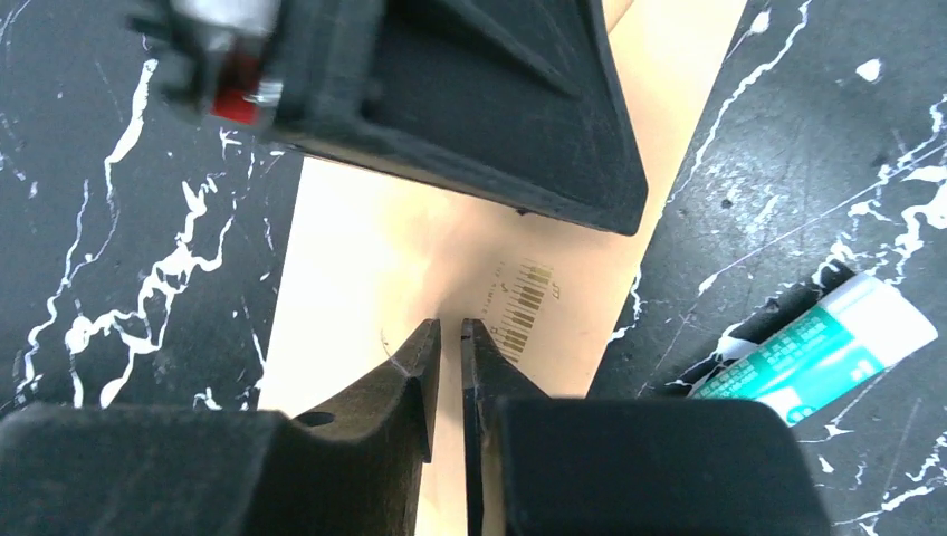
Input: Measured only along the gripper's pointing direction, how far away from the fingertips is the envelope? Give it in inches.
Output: 0.8 inches
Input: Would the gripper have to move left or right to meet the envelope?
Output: left
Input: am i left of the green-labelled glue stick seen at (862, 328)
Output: yes
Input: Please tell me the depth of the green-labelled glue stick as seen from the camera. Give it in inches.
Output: 4.2 inches
